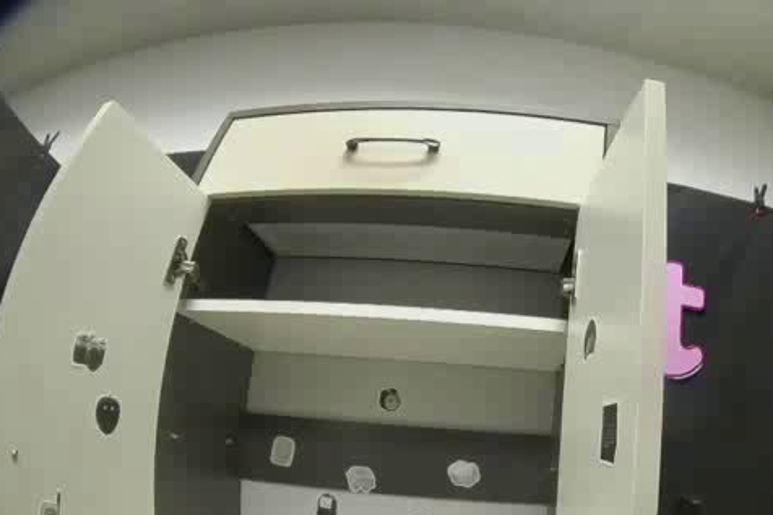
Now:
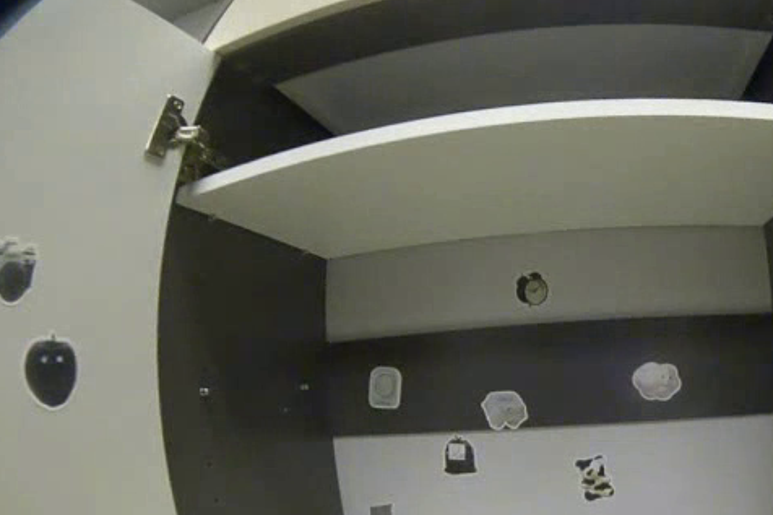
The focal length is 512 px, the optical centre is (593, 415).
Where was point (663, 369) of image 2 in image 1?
[469, 466]
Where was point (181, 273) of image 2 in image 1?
[175, 358]
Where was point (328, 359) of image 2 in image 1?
[247, 425]
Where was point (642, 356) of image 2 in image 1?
[456, 455]
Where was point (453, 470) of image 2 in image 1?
[321, 514]
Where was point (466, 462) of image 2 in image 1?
[331, 510]
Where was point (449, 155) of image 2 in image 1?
[347, 323]
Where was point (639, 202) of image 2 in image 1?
[463, 353]
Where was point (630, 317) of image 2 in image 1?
[453, 428]
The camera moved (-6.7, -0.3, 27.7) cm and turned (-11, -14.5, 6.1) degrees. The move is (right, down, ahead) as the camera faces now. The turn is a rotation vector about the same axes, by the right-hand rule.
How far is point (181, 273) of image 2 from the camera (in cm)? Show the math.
Same point in image 1: (175, 358)
Lens distortion: too large to triangulate
Depth ≈ 29.7 cm
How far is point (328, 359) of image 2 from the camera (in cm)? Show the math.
Same point in image 1: (247, 425)
Lens distortion: too large to triangulate
Depth ≈ 54.6 cm
